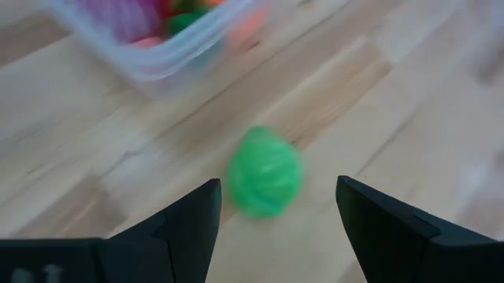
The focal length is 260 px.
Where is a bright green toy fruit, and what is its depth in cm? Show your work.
Pixel: (264, 170)
Endpoints: (239, 208), (287, 142)
Size in the image = √((287 - 239)² + (208 - 142)²) = 82 px
Actual size ≈ 5.2 cm
Distance from the camera = focal length × actual size / size in the image = 260 × 5.2 / 82 = 16.5 cm
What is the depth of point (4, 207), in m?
0.153
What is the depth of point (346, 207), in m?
0.096
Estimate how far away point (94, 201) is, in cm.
16.5
